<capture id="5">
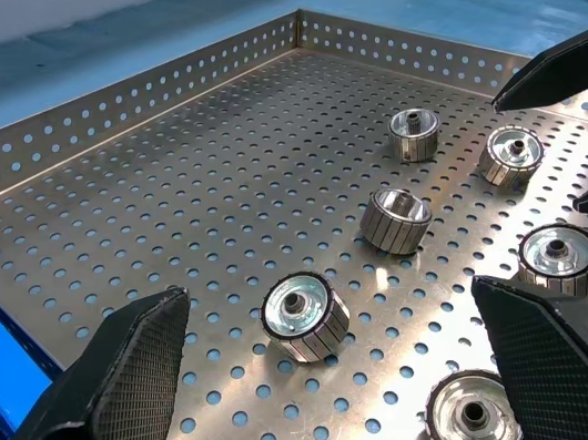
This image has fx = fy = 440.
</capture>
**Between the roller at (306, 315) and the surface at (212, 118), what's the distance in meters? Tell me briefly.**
About 0.230 m, straight-line.

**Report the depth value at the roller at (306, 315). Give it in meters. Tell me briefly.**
About 0.199 m from the camera.

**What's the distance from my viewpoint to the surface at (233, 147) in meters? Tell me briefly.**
Depth: 0.335 m.

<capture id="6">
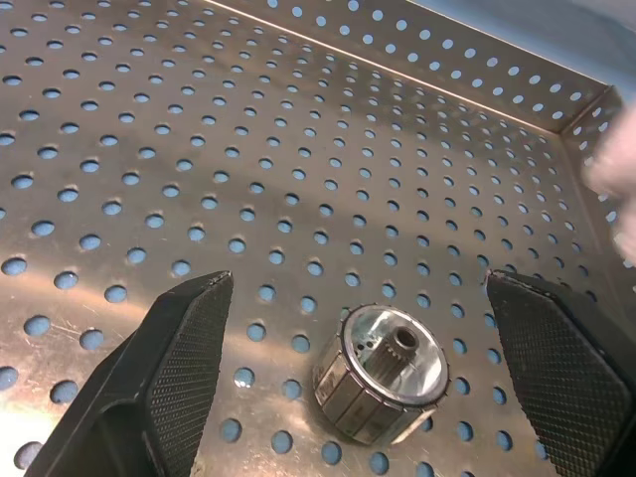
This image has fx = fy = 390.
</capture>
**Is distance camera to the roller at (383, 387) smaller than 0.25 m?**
yes

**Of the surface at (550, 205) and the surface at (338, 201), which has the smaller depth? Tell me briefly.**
The surface at (338, 201) is nearer the lens.

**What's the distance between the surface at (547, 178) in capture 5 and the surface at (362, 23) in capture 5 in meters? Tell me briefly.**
It's about 0.239 m.

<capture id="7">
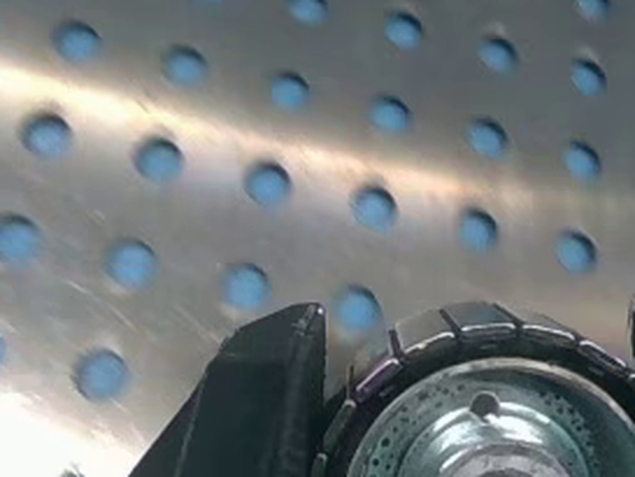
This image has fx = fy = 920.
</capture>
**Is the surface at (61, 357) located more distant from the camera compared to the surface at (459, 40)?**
no

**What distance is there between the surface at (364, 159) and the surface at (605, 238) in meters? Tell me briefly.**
Approximately 0.044 m.

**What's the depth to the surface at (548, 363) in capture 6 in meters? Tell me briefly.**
It's roughly 0.076 m from the lens.

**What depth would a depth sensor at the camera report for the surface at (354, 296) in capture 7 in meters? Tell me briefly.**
The depth is 0.145 m.

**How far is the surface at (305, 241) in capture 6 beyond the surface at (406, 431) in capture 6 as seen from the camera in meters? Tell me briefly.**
About 0.062 m further away.

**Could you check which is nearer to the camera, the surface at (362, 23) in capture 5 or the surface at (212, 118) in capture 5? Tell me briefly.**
Looks like the surface at (212, 118) in capture 5.

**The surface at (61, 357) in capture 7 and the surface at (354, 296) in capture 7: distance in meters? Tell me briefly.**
0.044 m

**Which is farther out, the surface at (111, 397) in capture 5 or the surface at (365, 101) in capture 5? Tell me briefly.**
I'd go with the surface at (365, 101) in capture 5.

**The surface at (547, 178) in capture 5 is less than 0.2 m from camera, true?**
no

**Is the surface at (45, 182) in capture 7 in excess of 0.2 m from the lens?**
no

